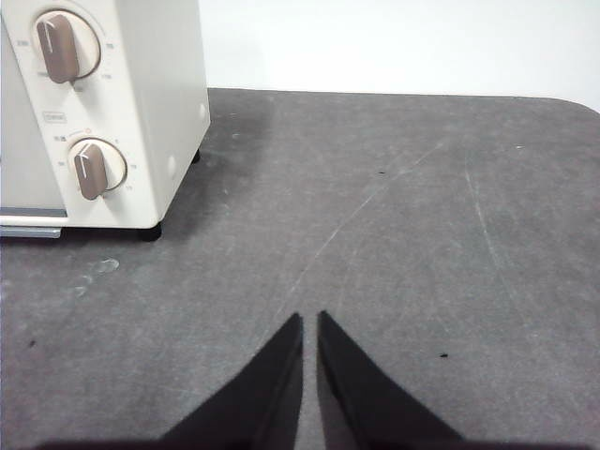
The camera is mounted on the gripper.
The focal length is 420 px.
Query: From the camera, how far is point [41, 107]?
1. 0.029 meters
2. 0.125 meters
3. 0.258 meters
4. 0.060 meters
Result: 3
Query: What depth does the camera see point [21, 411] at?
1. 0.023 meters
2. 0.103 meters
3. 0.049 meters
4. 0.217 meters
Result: 4
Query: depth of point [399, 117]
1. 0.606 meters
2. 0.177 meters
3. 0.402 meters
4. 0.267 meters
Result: 1
